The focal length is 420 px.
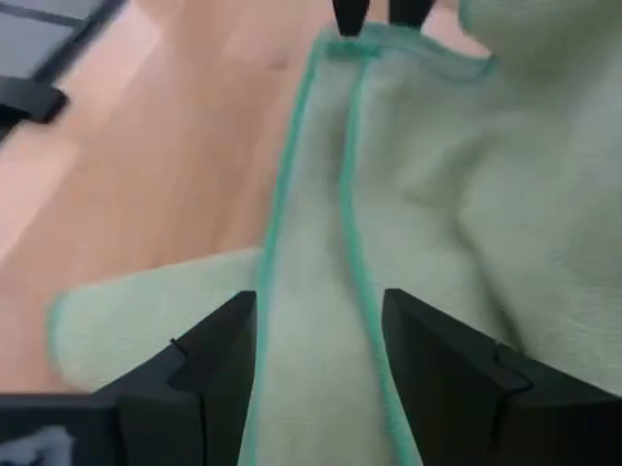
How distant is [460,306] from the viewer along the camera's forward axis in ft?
0.616

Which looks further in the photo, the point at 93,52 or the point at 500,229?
the point at 93,52

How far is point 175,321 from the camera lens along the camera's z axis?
171 mm

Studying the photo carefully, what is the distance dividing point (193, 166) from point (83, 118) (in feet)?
0.253

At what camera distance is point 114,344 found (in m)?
0.162

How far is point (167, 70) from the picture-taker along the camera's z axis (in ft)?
0.896

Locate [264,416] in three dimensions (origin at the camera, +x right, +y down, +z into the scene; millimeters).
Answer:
(-18, 69, 155)

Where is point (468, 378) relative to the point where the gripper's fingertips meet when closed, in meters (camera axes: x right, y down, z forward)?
(0.023, 0.004, -0.042)

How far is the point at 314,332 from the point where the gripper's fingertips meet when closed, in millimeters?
71

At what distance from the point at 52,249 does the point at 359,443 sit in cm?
15.9

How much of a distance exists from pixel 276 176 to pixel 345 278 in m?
0.073

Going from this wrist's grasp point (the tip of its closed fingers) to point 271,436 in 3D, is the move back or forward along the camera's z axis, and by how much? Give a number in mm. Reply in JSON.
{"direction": "forward", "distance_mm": 43}

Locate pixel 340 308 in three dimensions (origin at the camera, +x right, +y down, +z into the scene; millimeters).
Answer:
(12, 33, 184)

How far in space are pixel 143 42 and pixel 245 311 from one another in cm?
27.3

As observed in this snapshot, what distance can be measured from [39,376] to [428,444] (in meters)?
0.149

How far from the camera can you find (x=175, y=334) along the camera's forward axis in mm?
167

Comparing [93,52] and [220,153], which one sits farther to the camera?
[93,52]

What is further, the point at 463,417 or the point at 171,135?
the point at 171,135

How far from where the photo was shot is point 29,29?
283 mm

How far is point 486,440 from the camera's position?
0.208 feet

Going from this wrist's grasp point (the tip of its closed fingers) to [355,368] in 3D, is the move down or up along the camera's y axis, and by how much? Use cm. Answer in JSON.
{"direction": "down", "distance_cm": 3.5}

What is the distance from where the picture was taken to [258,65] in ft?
0.947

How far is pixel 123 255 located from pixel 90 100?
11.9 centimetres

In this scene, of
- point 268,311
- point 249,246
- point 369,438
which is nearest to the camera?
point 369,438

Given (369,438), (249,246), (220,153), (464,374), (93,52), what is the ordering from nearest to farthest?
(464,374)
(369,438)
(249,246)
(220,153)
(93,52)

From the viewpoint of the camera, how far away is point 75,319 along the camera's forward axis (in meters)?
0.166

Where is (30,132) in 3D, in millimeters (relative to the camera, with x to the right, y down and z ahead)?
(-161, -58, 227)
